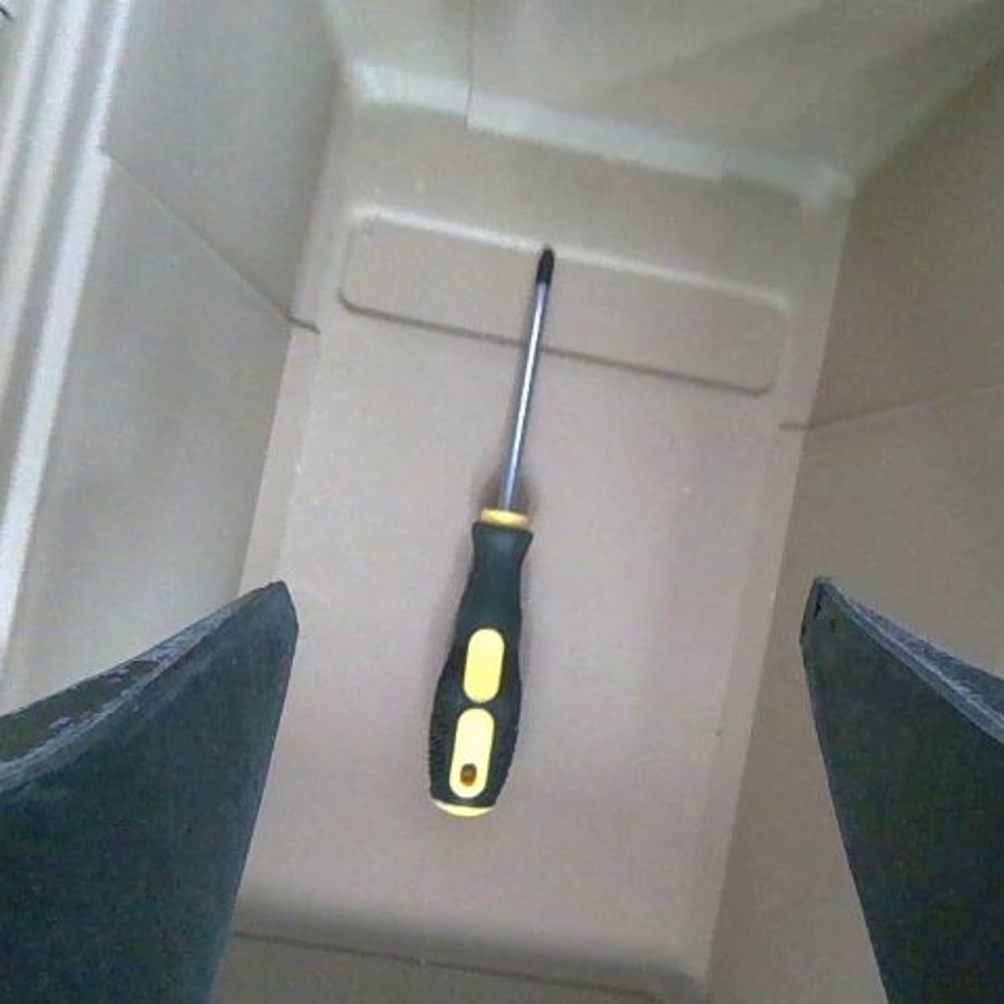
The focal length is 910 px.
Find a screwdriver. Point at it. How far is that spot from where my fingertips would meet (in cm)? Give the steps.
Where the fingertips would meet: pixel (545, 605), depth ≈ 14.9 cm
Screwdriver: pixel (477, 701), depth ≈ 29.9 cm
Ahead = object depth - fingertip depth = 29.9 - 14.9 = 15.0 cm
Right of the fingertips ≈ -2.4 cm
Down from the fingertips ≈ 4.9 cm
Straight-line distance = √(ahead² + right² + down²) = √(15.0² + (-2.4)² + 4.9²) = 16.0 cm
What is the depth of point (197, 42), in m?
0.197
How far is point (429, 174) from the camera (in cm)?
32.9
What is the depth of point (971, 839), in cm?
8.9
